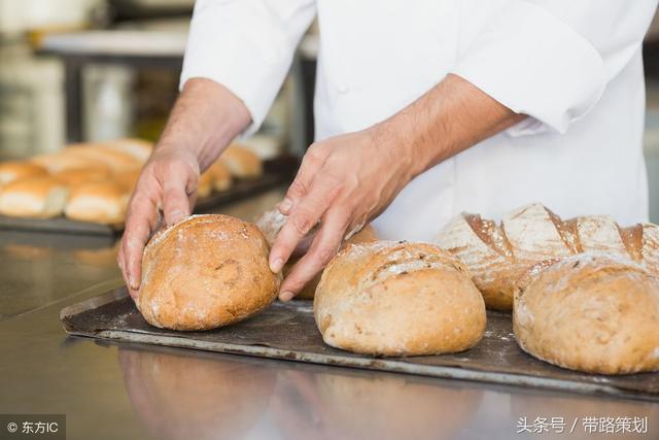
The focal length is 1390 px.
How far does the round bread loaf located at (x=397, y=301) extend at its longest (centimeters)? 17cm
